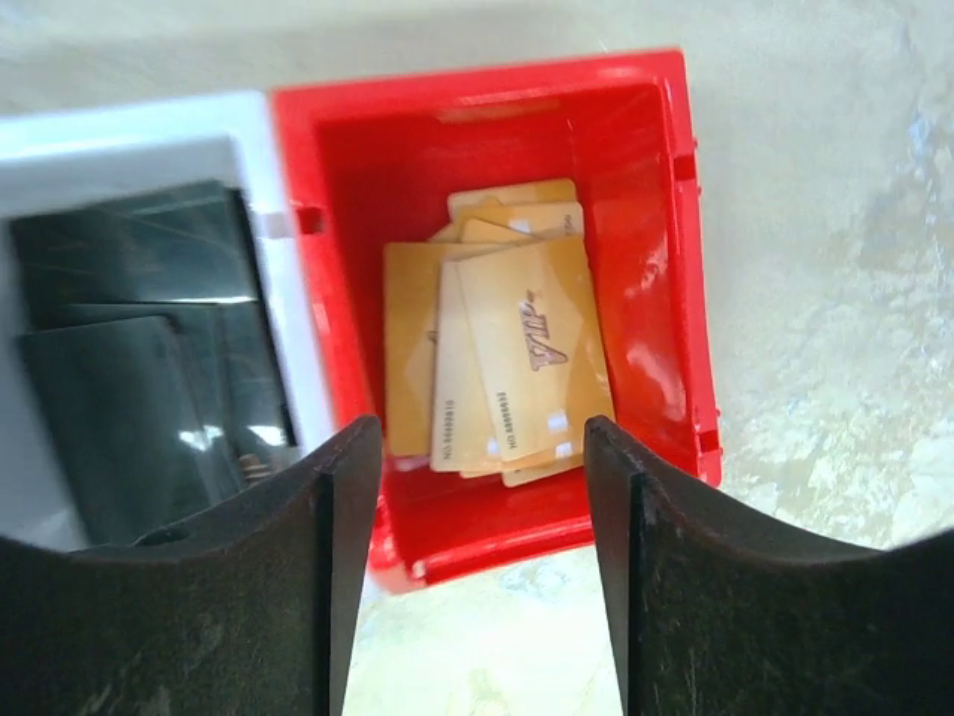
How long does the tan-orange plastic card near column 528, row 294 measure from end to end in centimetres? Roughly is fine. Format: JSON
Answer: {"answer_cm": 8}
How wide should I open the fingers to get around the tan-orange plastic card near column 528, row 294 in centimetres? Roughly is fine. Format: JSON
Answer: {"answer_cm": 5}
